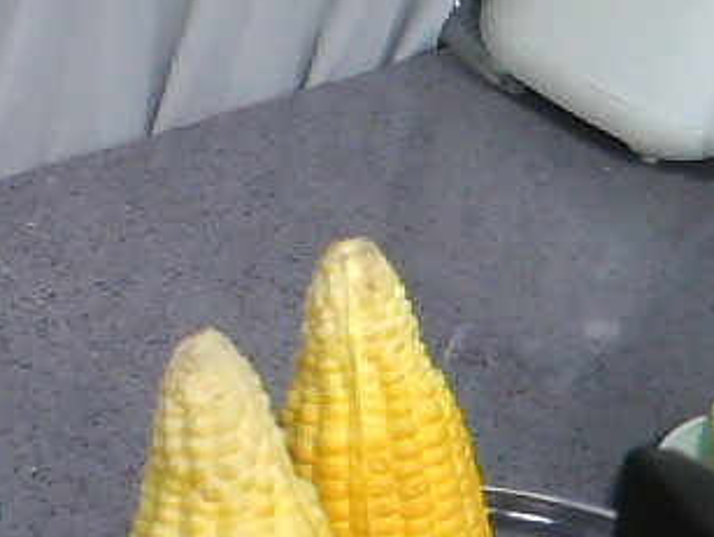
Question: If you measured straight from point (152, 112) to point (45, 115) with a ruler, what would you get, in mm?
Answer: 72 millimeters

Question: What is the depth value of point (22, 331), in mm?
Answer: 498 millimeters

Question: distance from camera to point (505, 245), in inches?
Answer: 26 inches

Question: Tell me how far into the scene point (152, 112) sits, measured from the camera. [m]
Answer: 0.63 meters

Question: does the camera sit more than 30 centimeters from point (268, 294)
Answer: yes

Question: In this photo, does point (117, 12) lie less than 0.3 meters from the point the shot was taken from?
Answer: no

